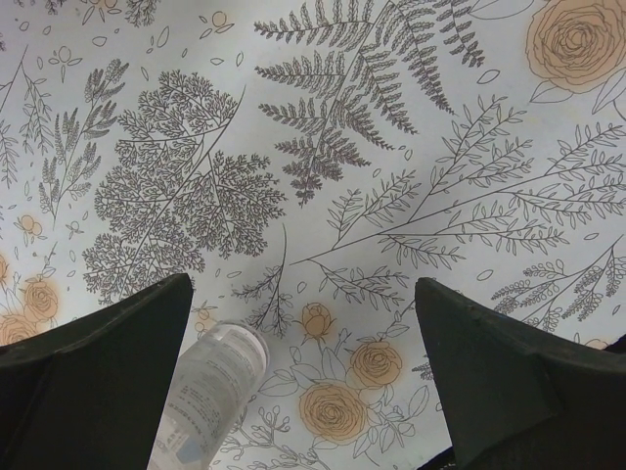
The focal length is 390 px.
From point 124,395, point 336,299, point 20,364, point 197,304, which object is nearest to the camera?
point 20,364

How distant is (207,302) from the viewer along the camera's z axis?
22.3cm

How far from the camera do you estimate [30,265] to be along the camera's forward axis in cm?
24.9

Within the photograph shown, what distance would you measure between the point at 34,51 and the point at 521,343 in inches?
10.71

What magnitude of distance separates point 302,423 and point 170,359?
0.124m

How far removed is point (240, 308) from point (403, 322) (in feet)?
0.296

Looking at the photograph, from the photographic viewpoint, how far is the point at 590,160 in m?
0.163

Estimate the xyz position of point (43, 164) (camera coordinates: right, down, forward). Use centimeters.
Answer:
(-15.8, -4.5, 22.9)

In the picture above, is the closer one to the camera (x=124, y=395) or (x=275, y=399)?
(x=124, y=395)

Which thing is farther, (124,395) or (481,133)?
(481,133)

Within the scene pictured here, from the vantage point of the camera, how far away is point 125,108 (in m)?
0.209

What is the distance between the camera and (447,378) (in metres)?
0.120

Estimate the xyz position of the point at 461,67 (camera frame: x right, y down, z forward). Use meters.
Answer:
(0.068, -0.075, 0.167)

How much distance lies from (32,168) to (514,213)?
0.271 metres

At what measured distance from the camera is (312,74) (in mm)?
182

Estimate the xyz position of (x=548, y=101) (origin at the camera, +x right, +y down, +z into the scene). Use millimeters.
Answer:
(104, -59, 162)

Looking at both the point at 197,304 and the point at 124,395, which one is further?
the point at 197,304

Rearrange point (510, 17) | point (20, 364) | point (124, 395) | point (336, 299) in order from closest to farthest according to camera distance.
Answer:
point (20, 364) < point (124, 395) < point (510, 17) < point (336, 299)

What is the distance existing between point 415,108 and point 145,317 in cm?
14.2

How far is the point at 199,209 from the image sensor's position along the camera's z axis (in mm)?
211

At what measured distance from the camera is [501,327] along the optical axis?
0.091 m

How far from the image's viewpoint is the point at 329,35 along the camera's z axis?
177 millimetres

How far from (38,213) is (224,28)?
163mm
